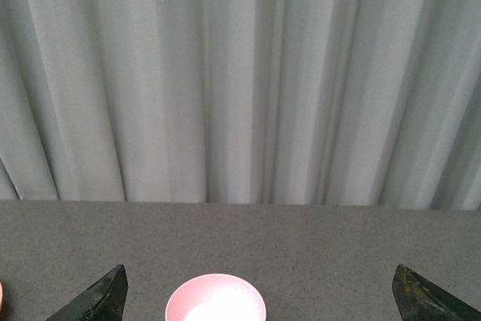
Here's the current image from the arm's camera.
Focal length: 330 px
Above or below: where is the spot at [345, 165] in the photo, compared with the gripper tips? above
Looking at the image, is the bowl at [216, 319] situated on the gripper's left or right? left
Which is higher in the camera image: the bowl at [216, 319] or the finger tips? the finger tips
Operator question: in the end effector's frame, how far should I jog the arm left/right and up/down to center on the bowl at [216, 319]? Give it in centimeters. 2.3 left, 28.7 down
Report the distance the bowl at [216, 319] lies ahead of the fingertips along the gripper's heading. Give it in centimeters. 22.0
